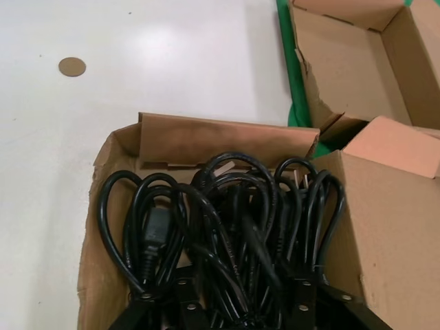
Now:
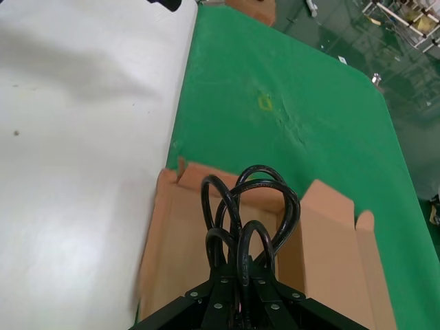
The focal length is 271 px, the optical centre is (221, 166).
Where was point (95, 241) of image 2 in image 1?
[242, 46]
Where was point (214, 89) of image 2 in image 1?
out of view
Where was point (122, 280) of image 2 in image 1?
[272, 72]
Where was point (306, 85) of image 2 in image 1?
out of view
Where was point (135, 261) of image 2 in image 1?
[278, 61]
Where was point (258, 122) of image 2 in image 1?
out of view
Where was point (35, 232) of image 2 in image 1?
[196, 37]
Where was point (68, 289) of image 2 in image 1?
[235, 76]
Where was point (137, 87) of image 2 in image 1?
out of view
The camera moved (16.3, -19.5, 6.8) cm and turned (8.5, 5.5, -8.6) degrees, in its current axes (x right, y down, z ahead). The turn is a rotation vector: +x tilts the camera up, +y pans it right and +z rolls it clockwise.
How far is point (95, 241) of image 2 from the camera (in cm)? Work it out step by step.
In image 1: (242, 46)
Lens distortion: small
With the camera's turn undone = (242, 46) rotated by (-8.5, -5.5, 8.6) degrees = (229, 94)
Parallax in y = 94 - 241 = -147 px
Pixels from centre = 94 - 166 = -72 px
Depth = (focal length * move down - pixels from centre * move ahead) / parallax = (271 * (-19.5) - (-72) * 6.8) / (-147) = (-5284.5 - (-489.6)) / (-147) = -4794.9 / (-147) = 32.6 cm
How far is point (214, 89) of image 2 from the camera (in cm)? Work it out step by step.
In image 1: out of view, so can't triangulate
Depth ~ 52.2 cm
